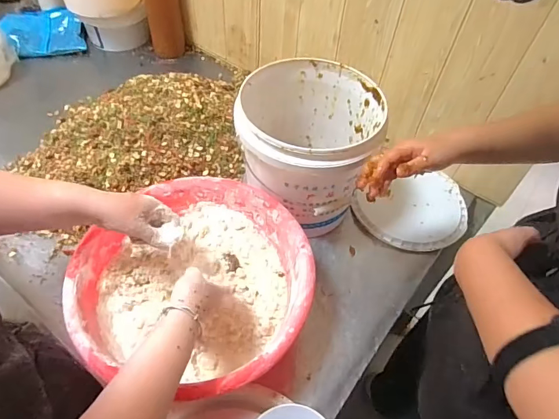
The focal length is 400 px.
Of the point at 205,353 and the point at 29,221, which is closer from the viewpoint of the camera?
the point at 29,221

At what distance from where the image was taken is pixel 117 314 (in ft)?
2.14

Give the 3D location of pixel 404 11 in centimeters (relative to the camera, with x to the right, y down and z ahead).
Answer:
(23.9, -38.0, 77.7)

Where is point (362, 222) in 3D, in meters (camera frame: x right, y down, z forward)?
(0.176, 0.028, 0.859)

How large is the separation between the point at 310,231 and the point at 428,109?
0.37 meters

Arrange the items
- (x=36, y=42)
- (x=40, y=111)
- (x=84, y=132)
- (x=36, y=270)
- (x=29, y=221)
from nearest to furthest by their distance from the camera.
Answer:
1. (x=29, y=221)
2. (x=36, y=270)
3. (x=84, y=132)
4. (x=40, y=111)
5. (x=36, y=42)

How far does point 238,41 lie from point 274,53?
132 millimetres

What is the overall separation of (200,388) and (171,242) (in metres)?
0.20

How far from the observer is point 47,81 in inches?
43.92

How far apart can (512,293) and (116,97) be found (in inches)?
33.86

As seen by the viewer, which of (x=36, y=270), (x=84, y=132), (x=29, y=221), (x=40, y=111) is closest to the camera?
(x=29, y=221)

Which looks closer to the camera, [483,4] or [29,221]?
[29,221]

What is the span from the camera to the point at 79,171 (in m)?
0.80

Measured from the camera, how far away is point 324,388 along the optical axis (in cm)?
65.3

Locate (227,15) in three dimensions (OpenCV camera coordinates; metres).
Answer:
(-0.136, -0.509, 1.060)

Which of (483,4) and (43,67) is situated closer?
(483,4)

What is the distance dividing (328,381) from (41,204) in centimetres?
51.1

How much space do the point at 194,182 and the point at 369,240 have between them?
37.4 cm

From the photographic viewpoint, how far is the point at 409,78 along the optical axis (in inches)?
33.45

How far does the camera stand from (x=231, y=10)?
1.04 metres

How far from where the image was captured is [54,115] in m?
0.99

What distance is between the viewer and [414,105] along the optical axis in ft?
2.89

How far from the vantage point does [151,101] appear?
35.15 inches
